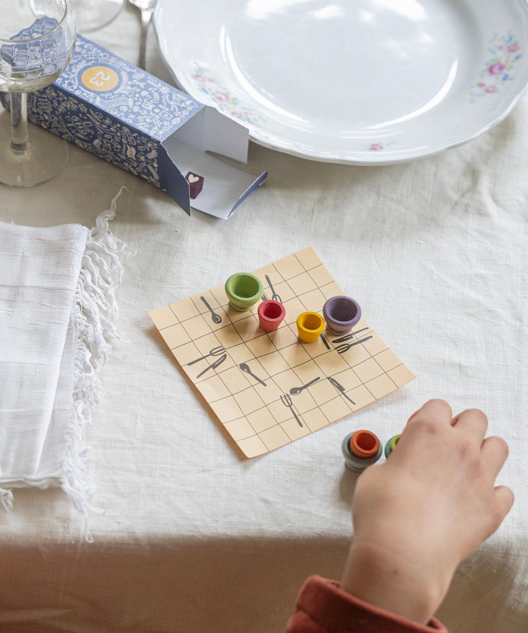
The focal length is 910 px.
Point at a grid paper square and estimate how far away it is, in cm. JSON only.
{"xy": [278, 357], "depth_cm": 49.8}
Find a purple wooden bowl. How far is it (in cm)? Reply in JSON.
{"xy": [341, 314], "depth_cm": 51.1}
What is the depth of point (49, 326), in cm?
48.0
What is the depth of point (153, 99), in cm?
54.1
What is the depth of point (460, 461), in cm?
44.3
